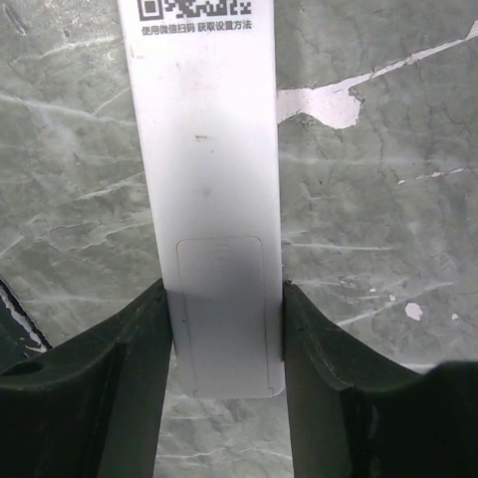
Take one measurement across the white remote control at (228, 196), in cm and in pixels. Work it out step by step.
Real size: about 3.4 cm
Endpoints: (150, 200), (278, 195)
Size in the image = sqrt((278 - 150)^2 + (200 - 195)^2) = 128 px
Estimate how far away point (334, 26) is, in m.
0.12
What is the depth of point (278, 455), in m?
0.19
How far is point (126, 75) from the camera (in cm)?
12.2
